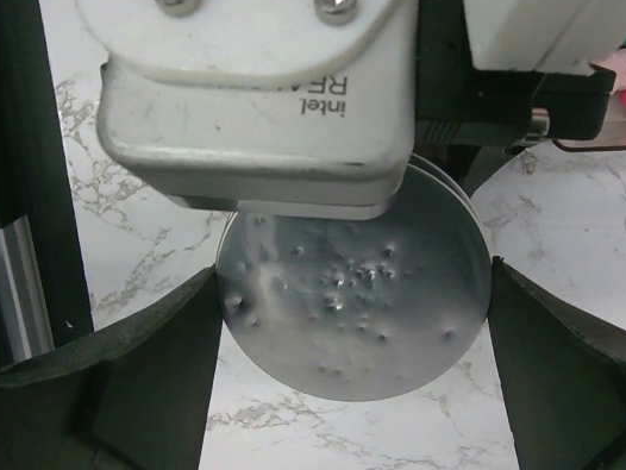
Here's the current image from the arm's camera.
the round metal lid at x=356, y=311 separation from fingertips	1.1 cm
